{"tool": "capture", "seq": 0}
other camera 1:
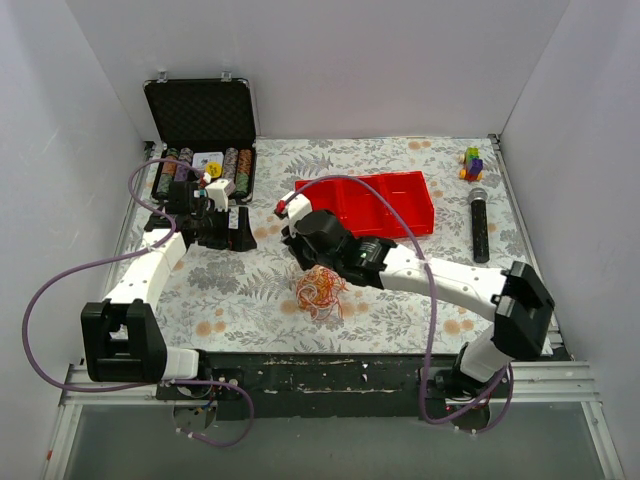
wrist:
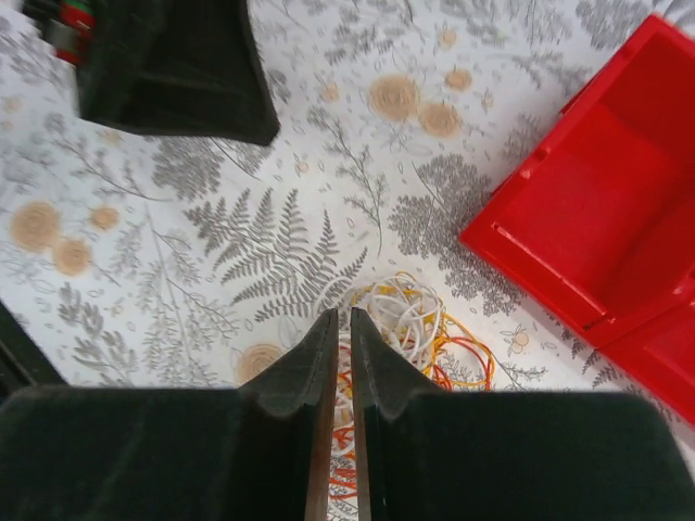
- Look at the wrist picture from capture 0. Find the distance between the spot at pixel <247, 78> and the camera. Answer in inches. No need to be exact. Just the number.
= 7
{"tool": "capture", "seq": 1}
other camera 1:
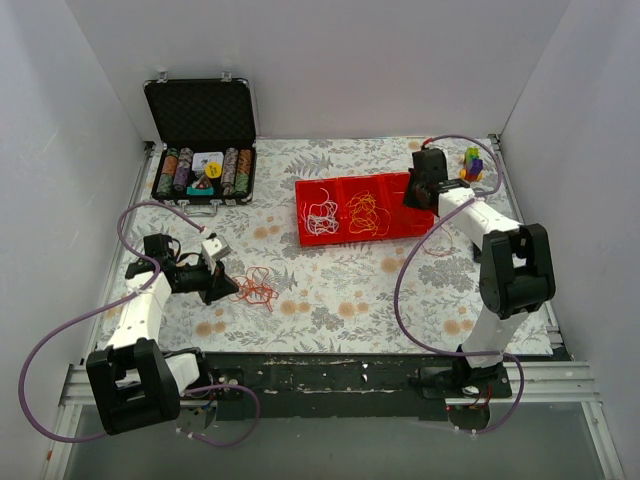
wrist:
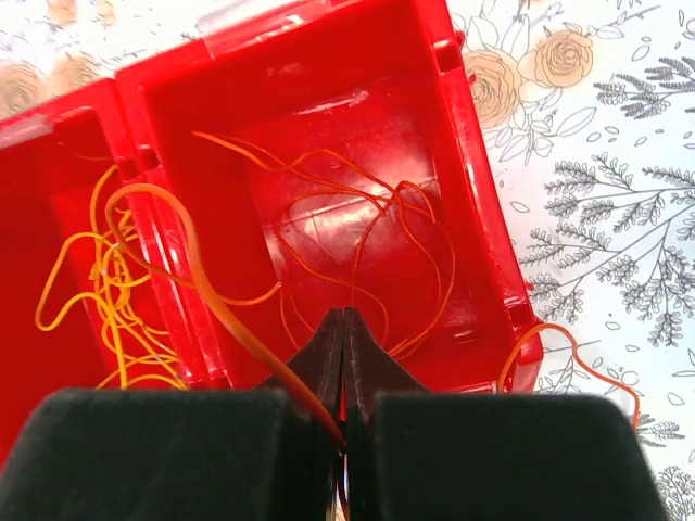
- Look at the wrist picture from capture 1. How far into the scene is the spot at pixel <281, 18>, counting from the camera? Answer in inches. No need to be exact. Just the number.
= 6
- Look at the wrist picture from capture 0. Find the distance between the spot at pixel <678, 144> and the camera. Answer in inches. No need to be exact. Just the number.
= 12
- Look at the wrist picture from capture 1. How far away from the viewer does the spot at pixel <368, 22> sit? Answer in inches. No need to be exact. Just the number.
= 6
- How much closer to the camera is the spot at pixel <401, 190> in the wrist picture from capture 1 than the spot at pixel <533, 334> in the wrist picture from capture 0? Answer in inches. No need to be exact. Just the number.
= 4
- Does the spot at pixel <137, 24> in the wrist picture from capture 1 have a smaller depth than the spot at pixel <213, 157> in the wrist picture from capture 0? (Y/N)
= Y.
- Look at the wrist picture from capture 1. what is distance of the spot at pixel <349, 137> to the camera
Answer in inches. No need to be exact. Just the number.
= 9
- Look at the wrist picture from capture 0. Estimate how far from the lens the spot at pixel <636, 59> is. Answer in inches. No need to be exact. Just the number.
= 11
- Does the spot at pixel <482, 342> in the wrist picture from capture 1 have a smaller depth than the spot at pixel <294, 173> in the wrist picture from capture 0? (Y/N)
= Y.
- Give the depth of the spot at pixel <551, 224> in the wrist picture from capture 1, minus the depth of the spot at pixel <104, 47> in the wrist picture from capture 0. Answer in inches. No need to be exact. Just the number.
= 3
